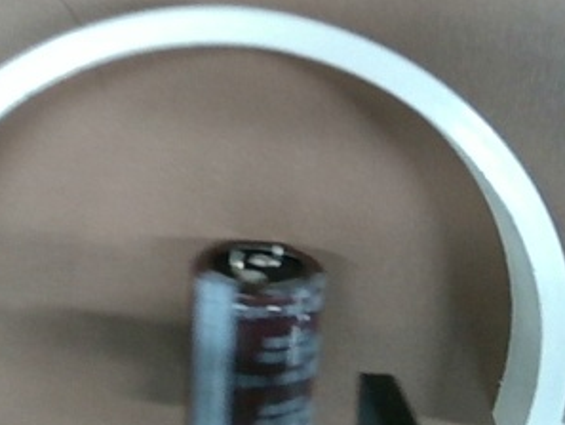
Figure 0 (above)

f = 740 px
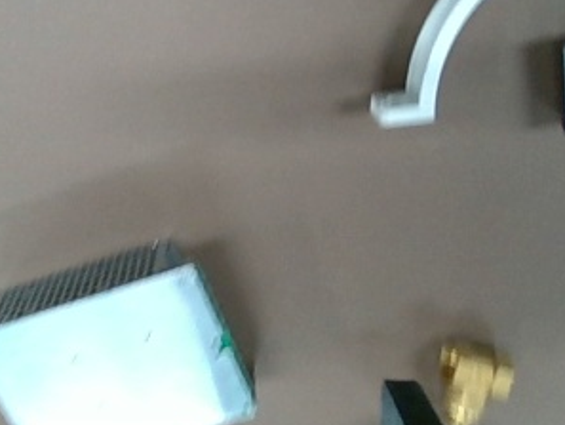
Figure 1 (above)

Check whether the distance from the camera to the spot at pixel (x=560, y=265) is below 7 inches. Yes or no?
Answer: No
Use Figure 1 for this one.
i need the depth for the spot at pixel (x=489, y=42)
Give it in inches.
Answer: 15 inches
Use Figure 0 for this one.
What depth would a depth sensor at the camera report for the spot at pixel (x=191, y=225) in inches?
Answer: 7 inches
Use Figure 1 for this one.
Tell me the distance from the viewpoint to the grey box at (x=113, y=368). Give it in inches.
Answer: 15 inches
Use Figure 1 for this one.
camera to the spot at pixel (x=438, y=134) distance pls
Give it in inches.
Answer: 15 inches
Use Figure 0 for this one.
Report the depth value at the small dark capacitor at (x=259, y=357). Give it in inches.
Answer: 7 inches
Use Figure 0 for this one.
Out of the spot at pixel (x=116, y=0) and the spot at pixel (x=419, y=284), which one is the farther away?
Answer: The spot at pixel (x=419, y=284)
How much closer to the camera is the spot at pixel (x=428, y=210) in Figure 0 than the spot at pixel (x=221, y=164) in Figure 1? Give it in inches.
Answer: 8 inches
